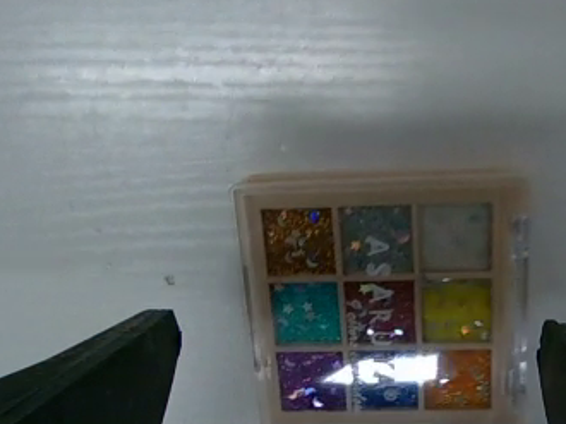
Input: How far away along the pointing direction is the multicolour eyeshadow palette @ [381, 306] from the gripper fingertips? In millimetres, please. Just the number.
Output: 17
